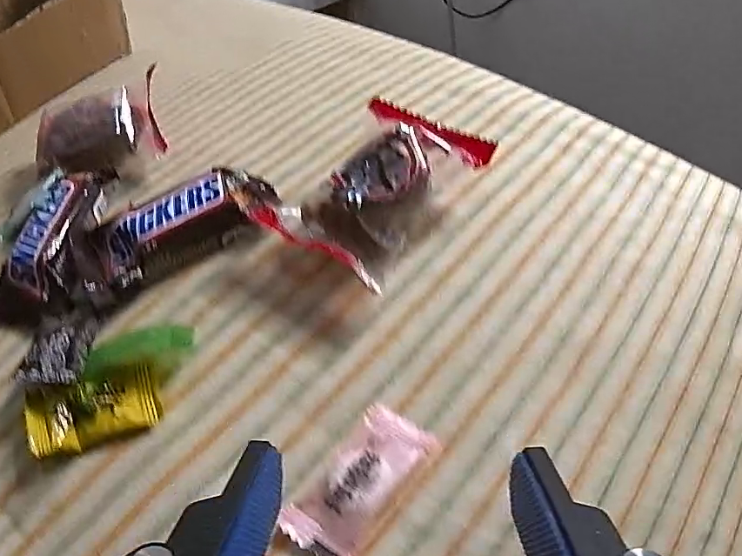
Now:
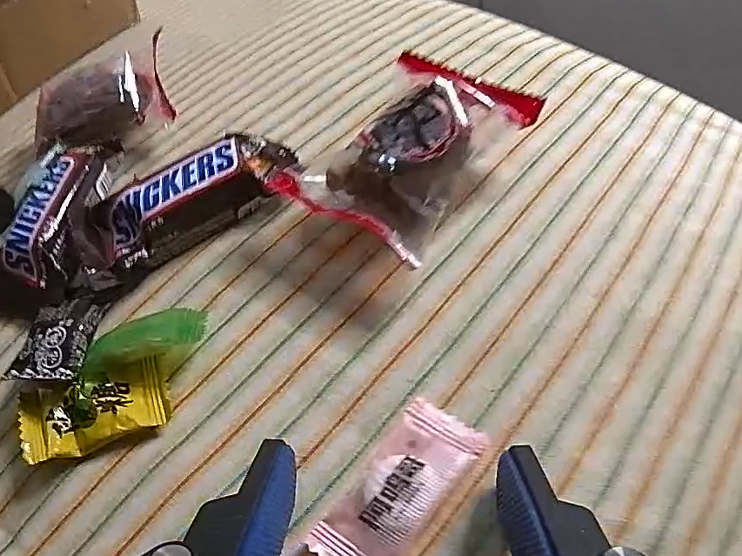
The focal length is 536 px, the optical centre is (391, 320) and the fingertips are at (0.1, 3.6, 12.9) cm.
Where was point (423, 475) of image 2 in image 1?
[379, 467]
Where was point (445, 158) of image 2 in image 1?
[406, 197]
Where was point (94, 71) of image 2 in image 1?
[92, 103]
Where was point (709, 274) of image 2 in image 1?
[643, 299]
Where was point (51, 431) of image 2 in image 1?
[55, 425]
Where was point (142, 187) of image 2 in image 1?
[137, 213]
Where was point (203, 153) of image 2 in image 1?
[192, 185]
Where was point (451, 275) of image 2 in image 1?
[408, 299]
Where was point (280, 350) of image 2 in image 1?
[258, 361]
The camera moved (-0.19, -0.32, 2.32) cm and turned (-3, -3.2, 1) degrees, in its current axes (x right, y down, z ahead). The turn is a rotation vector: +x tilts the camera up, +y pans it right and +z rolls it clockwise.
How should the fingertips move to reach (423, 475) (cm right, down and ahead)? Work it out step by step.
Same point in image 1: (379, 467)
Lens distortion: small
With the camera's turn undone = (379, 467) rotated by (3, 3.2, -1) degrees = (411, 437)
Disparity in y = 437 − 475 = -38 px
Pixels from centre = 437 − 320 = 117 px
Depth = (focal length × move down − pixels from centre × move ahead) / disparity = (536 × (-0.32) − 117 × 2.32) / (-38) = (-171.52 − 271.44) / (-38) = -442.96 / (-38) = 11.7 cm
Right of the camera = (x − centre x) × depth / focal length = (423 − 391) × 11.7 / 536 = 0.7 cm
Down from the camera = (y − centre y) × depth / focal length = (475 − 320) × 11.7 / 536 = 3.4 cm
From the fingertips = (right, down, depth) − fingertips = (0.7, 3.4, 11.7) − (0.1, 3.6, 12.9) = (0.6, -0.2, -1.2) cm
Between the fingers? yes
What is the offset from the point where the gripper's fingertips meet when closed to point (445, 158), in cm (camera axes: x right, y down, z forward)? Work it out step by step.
Same point in image 1: (406, 197)
Lens distortion: too large to triangulate
Depth by eye ≈ 15.6 cm
Right of the camera ≈ 1.6 cm
Down from the camera ≈ -4.9 cm
From the fingertips = (right, down, depth) − fingertips = (1.6, -4.9, 15.6) − (0.1, 3.6, 12.9) = (1.5, -8.5, 2.7) cm
Between the fingers? no
